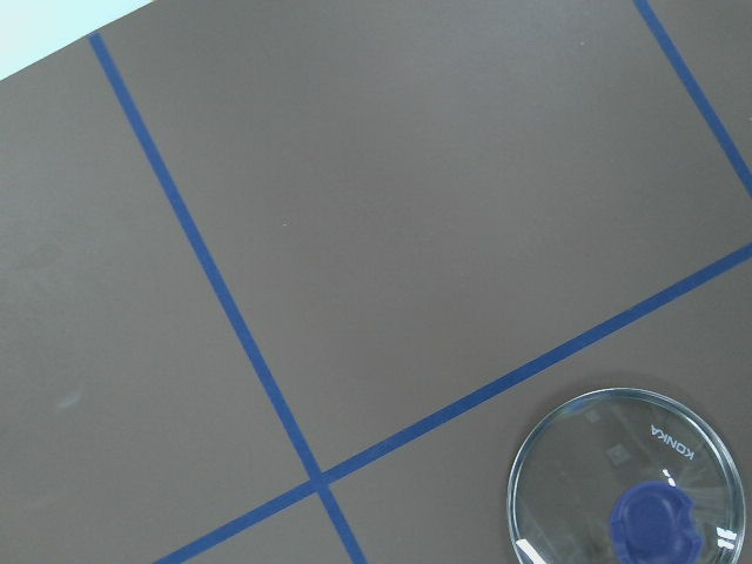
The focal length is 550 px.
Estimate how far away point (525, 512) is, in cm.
40.9
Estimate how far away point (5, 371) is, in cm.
42.6
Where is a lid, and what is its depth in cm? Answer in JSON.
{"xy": [623, 478], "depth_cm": 41.0}
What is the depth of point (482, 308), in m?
0.421
